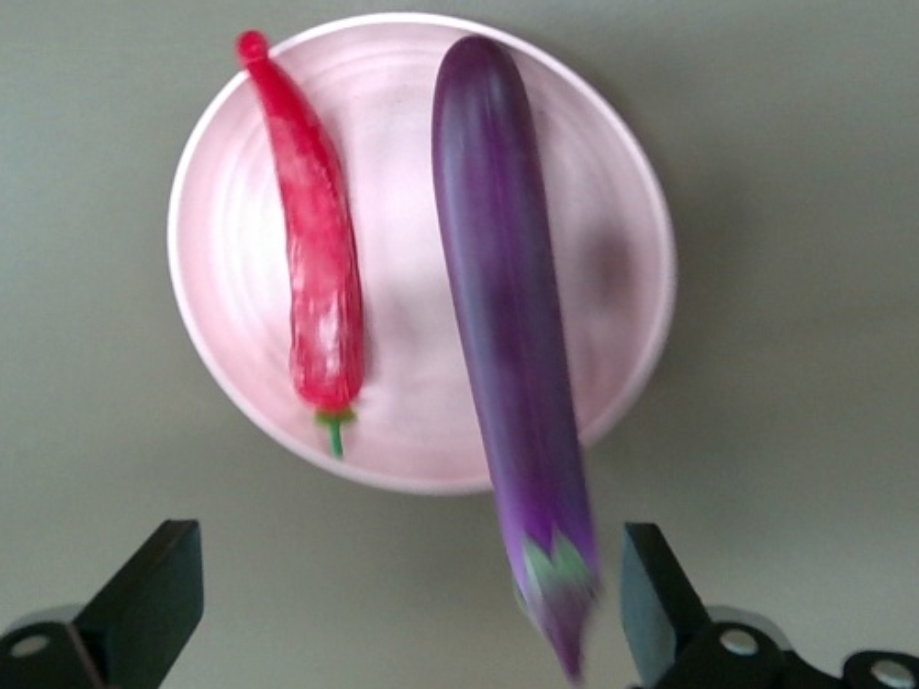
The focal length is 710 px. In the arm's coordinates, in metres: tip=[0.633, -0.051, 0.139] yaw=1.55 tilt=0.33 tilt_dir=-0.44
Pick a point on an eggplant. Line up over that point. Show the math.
Eggplant: pixel (507, 317)
Going straight down, the gripper lands at: (465, 348)
Error right in the image ≈ 0.015 m
Error up in the image ≈ 0.013 m
Image right, in the arm's axes = (cos(yaw), sin(yaw)) = (cos(1.55), sin(1.55)) = (0.021, 1.000)
Image up, in the arm's axes = (-sin(yaw), cos(yaw)) = (-1.000, 0.021)
Move = error right × image right + error up × image up = 0.015 × (0.021, 1.000) + 0.013 × (-1.000, 0.021) = (-0.013, 0.015) m
New position = tip + move = (0.633, -0.051) + (-0.013, 0.015) = (0.620, -0.036) m
Distance to move = √((-0.013)² + 0.015²) = 0.01985 m
Lined up already (within 0.02 m)? 0.01985 < 0.02, so yes
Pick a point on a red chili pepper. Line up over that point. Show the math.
Red chili pepper: pixel (312, 255)
Going straight down, the gripper lands at: (465, 348)
Error right in the image ≈ -0.064 m
Error up in the image ≈ 0.019 m
Image right, in the arm's axes = (cos(yaw), sin(yaw)) = (cos(1.55), sin(1.55)) = (0.021, 1.000)
Image up, in the arm's axes = (-sin(yaw), cos(yaw)) = (-1.000, 0.021)
Move = error right × image right + error up × image up = -0.064 × (0.021, 1.000) + 0.019 × (-1.000, 0.021) = (-0.020, -0.064) m
New position = tip + move = (0.633, -0.051) + (-0.020, -0.064) = (0.613, -0.115) m
Distance to move = √((-0.020)² + (-0.064)²) = 0.067 m
Lined up already (within 0.02 m)? 0.067 ≥ 0.02, so no
